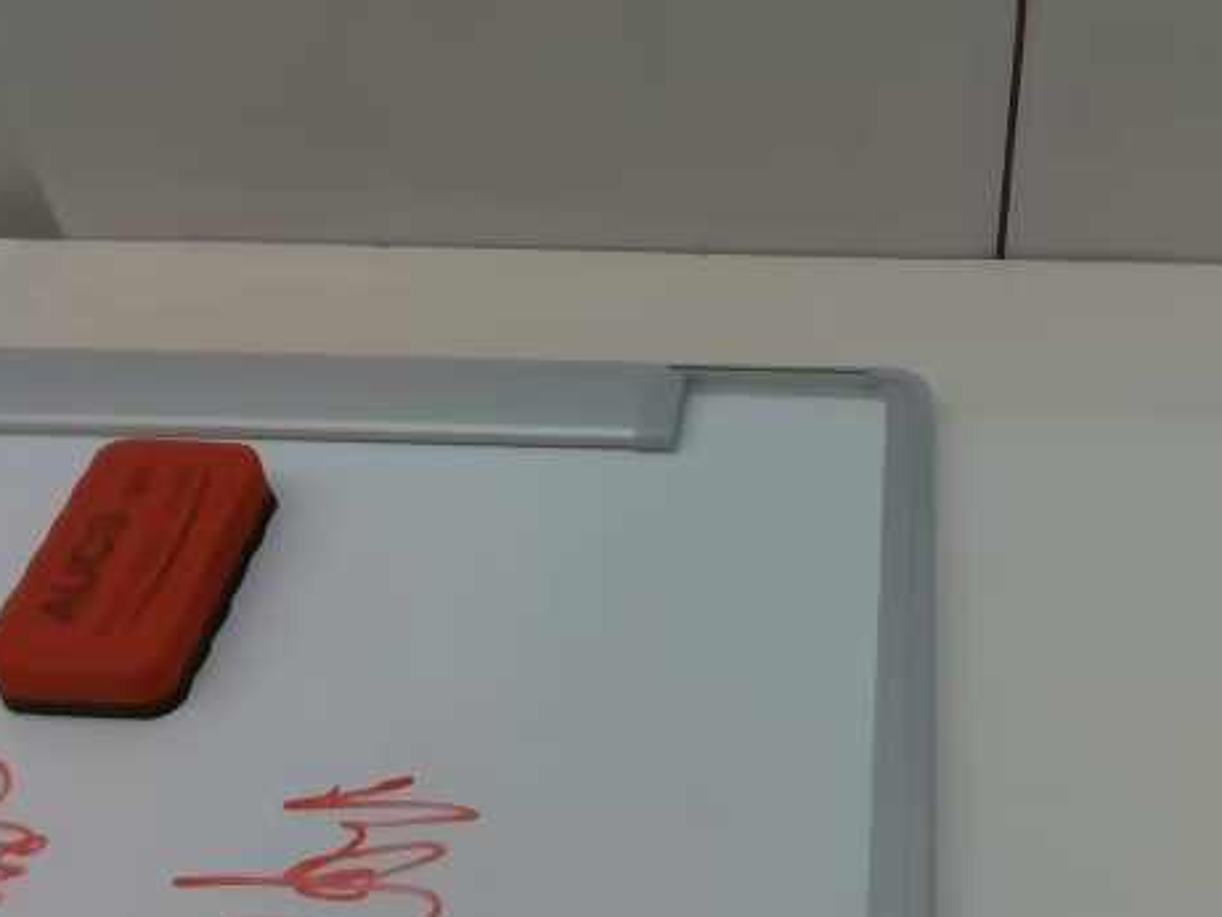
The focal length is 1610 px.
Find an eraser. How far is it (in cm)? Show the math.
Pixel: (112, 616)
Edges: (48, 537), (221, 623)
Apparent span = sqrt((221 - 48)^2 + (623 - 537)^2) = 193 px
Physical span: about 6.2 cm
Distance from the camera = focal length * physical span / apparent span = 1610 * 6.2 / 193 = 51.7 cm
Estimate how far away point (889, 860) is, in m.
0.448
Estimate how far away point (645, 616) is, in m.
0.513
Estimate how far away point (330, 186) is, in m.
0.644
